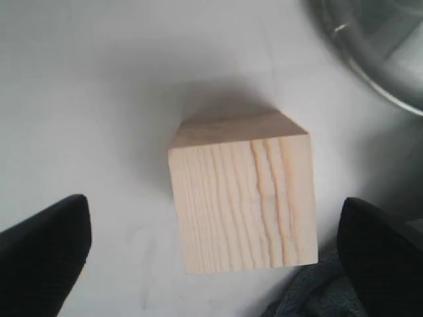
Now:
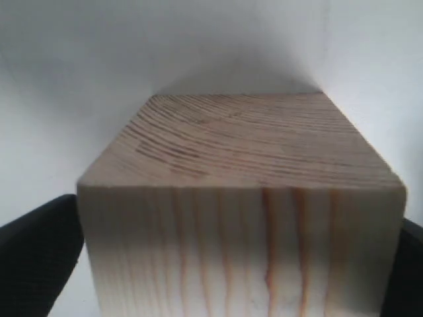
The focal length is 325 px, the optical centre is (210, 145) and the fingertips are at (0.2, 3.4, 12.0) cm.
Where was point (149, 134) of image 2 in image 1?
[190, 134]
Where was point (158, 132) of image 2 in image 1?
[194, 133]
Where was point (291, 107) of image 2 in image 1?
[262, 117]
